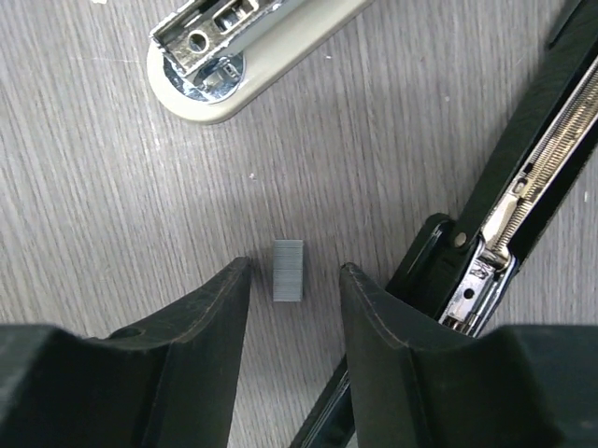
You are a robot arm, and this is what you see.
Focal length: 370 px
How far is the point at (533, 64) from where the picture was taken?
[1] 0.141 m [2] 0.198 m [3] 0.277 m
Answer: 1
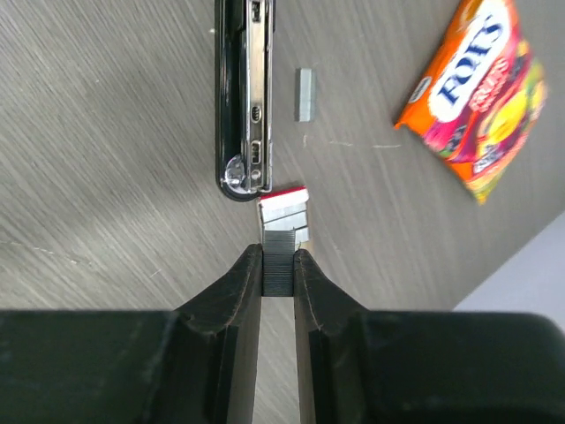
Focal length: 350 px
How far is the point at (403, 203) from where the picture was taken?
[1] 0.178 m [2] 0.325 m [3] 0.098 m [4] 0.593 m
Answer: 2
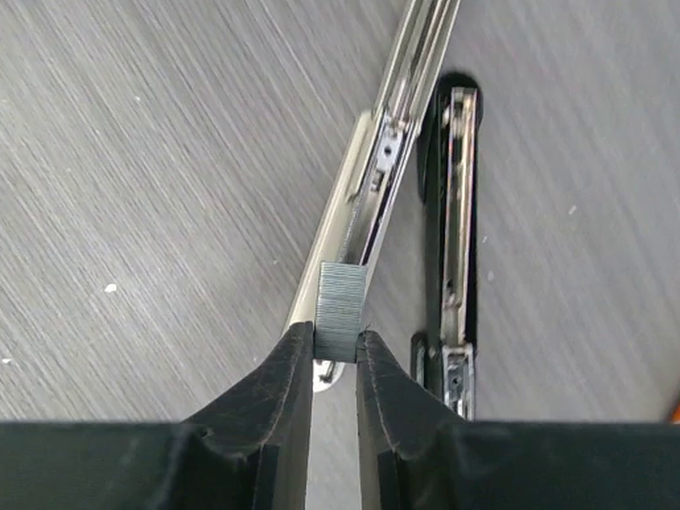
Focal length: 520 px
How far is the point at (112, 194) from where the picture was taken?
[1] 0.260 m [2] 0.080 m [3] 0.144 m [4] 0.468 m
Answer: 1
